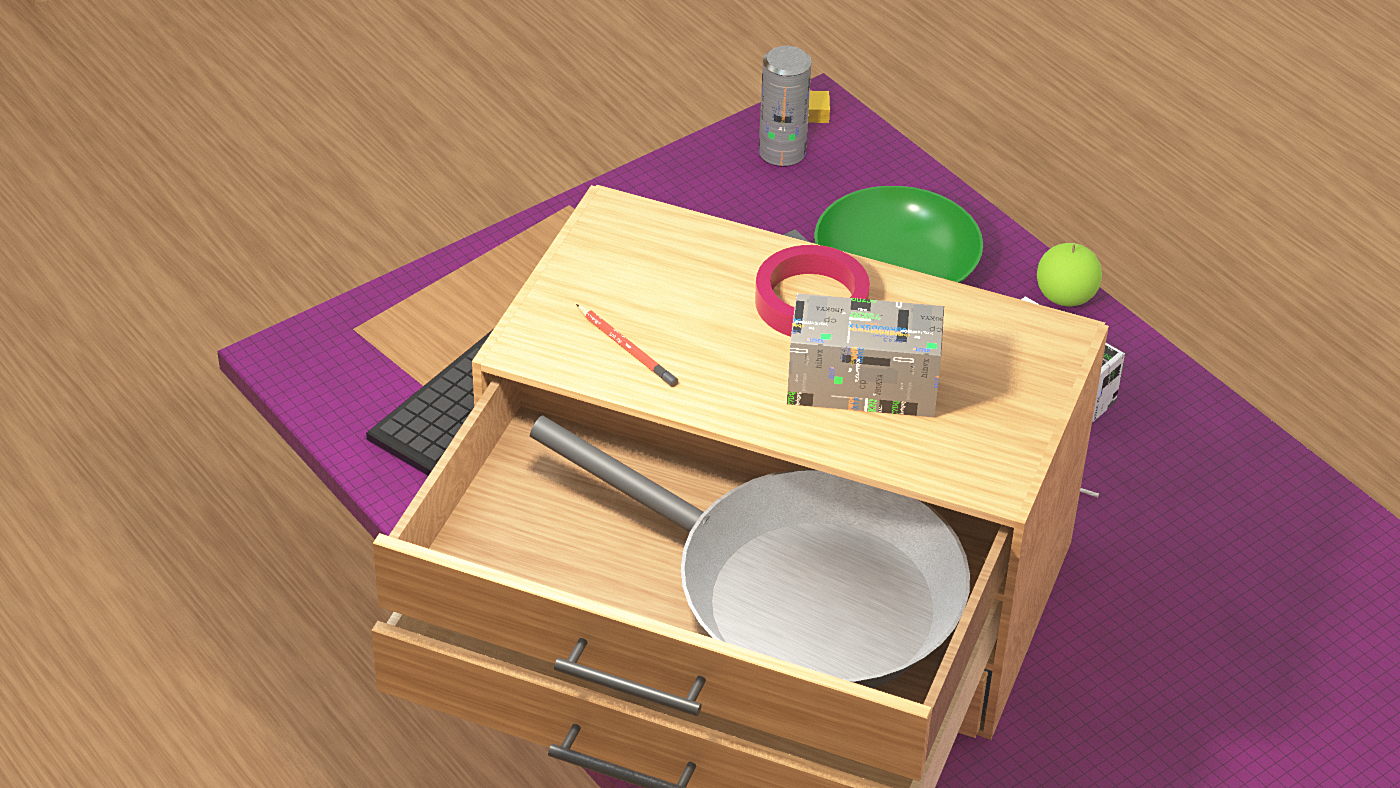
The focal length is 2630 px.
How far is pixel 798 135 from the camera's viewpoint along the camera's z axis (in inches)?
114.69

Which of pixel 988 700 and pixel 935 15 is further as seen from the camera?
pixel 935 15

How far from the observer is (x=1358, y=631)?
246.4 centimetres

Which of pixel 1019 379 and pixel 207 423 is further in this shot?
pixel 207 423

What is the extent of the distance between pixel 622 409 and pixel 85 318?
162.3 cm

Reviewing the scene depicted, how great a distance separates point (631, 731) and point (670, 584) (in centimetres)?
13.9

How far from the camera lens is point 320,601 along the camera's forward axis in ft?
10.836

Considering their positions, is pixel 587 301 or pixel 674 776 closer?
pixel 674 776

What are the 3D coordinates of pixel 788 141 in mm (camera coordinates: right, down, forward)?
(98, -280, 2913)

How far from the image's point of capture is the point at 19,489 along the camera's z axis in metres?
3.432

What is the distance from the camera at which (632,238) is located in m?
2.415

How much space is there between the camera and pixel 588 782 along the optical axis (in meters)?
3.107

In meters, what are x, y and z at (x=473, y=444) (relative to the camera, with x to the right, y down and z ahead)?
(-0.197, 0.044, 2.287)

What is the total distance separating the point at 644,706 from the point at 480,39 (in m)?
2.103

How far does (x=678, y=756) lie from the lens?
2156 millimetres

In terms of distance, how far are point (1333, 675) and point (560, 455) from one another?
2.434 ft

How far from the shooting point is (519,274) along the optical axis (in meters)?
2.802
